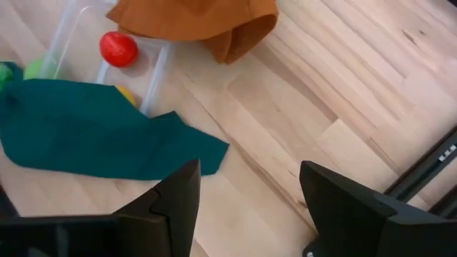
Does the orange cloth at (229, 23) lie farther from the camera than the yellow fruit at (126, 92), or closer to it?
Closer.
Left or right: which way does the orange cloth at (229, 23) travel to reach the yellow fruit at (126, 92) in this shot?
Left.
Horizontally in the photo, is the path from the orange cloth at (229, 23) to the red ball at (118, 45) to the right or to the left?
Left.
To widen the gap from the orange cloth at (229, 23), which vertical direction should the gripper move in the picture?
Down.
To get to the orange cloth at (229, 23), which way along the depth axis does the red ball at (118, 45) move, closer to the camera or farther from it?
Closer.
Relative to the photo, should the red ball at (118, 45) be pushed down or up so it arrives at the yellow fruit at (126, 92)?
Down.
